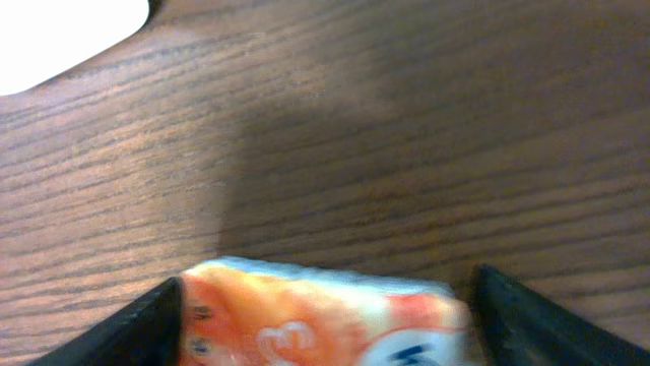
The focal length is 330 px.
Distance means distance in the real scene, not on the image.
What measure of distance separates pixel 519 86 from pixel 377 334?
8.2 centimetres

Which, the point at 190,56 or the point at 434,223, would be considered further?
the point at 190,56

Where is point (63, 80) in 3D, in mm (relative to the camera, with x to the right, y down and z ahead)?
(-105, -41, 132)

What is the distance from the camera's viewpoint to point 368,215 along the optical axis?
10.5 centimetres

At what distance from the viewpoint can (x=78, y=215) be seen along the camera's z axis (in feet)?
0.419

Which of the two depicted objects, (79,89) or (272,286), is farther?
(79,89)

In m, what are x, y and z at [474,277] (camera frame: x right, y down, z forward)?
(0.045, 0.028, 0.098)

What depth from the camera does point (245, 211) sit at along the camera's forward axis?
11.4 centimetres

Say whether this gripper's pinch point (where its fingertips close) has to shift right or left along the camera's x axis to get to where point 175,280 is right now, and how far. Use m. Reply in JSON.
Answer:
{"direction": "left", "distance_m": 0.040}

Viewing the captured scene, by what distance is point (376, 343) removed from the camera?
74 mm

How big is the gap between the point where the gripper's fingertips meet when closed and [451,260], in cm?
4.1

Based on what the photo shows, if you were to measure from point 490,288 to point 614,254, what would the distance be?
3.8 cm

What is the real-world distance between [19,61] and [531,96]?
18.8cm

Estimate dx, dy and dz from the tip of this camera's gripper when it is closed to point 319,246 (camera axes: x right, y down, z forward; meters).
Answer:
(-0.001, -0.014, 0.013)

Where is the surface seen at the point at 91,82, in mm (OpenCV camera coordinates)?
(-91, -39, 130)

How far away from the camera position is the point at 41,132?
0.134 meters

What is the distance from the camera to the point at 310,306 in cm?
7.7

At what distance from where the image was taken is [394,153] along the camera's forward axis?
0.105m

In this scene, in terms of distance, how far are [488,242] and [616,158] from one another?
4.2 cm

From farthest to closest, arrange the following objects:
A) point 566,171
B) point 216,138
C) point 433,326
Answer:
point 216,138 → point 566,171 → point 433,326

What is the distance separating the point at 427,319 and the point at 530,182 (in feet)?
0.176

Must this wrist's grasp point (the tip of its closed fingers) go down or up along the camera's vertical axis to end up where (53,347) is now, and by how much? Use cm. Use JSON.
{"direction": "down", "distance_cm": 2.9}

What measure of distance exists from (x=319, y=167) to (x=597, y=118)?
83 mm

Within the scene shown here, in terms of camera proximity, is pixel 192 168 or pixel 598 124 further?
pixel 192 168

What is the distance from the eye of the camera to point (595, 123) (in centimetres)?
9.4

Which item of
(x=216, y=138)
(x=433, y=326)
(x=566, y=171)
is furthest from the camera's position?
(x=216, y=138)

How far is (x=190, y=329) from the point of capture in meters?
0.084
